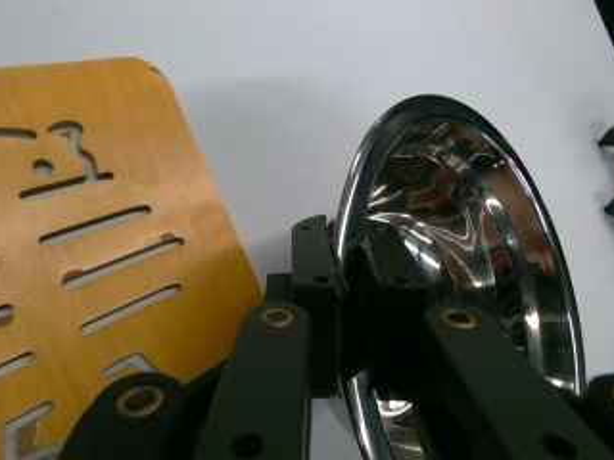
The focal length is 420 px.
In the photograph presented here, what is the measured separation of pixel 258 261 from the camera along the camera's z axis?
0.571 feet

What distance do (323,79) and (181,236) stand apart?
12.1cm

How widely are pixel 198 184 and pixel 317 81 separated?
0.096 meters

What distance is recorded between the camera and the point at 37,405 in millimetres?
118

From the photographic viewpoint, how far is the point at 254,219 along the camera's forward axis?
178 mm

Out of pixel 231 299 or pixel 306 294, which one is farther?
pixel 231 299

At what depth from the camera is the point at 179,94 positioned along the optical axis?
6.77 inches

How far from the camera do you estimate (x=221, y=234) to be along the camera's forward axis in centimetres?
16.1

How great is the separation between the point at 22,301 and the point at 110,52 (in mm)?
98

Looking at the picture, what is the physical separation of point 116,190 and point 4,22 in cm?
6.9

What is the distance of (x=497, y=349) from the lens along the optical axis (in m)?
0.064

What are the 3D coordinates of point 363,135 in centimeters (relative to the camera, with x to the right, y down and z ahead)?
(3.1, -5.2, 22.9)

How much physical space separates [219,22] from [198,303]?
13.0cm

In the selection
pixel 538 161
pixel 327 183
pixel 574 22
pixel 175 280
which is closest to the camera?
pixel 175 280

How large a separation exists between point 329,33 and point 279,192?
0.351 feet

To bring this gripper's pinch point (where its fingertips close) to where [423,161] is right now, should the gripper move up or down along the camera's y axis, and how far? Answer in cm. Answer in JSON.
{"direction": "up", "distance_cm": 3.7}

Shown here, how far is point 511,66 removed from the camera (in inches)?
13.96

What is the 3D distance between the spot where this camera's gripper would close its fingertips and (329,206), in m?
0.092

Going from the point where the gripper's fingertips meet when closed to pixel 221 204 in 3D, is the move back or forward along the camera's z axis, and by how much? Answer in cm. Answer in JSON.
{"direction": "forward", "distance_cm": 5.1}

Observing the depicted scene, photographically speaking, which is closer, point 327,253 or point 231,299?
point 327,253

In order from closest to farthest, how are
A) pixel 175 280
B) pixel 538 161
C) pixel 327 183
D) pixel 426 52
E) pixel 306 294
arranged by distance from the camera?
pixel 306 294 < pixel 175 280 < pixel 327 183 < pixel 426 52 < pixel 538 161

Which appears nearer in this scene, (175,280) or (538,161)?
(175,280)

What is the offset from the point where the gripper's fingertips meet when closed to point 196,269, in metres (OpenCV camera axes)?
(-0.050, 0.007, 0.039)

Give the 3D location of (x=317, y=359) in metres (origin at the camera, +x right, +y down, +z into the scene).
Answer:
(0.002, 0.025, 0.081)

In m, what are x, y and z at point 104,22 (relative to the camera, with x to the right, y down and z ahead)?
(-0.079, -0.081, 0.161)

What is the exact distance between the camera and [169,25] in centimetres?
17.7

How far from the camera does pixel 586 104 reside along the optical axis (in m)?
0.433
